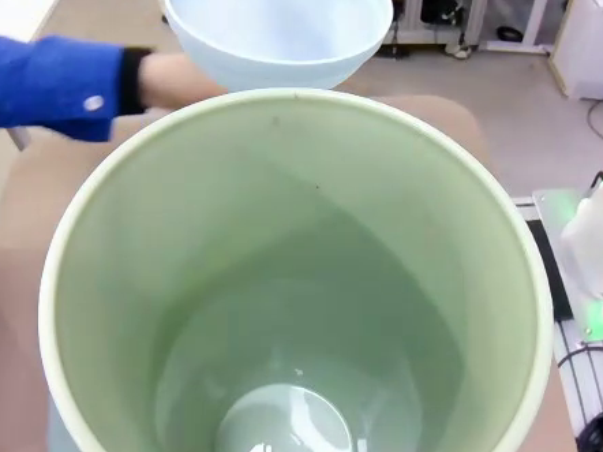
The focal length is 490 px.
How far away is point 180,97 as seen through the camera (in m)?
0.443

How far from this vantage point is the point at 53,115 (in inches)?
16.85

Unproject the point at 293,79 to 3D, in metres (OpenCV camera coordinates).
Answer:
(-0.004, -0.065, 0.216)

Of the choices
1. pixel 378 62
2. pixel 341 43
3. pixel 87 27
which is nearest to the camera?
pixel 341 43

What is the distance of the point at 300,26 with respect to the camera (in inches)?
10.50

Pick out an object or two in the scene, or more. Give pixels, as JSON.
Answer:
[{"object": "cup", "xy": [298, 332]}]

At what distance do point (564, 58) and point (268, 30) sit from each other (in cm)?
205.9

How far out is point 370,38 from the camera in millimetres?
240

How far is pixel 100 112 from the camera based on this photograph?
17.10 inches

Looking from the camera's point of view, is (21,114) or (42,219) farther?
(42,219)

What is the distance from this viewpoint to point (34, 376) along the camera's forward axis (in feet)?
1.373

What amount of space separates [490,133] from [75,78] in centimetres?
167.2

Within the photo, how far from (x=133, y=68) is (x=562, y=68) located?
202.3 cm

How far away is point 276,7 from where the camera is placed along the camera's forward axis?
0.267m

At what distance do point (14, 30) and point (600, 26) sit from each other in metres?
1.903

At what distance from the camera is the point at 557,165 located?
1.690 meters

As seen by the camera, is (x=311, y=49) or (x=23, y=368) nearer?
(x=311, y=49)

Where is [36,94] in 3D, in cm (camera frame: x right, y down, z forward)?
(-24.9, -12.6, 41.0)
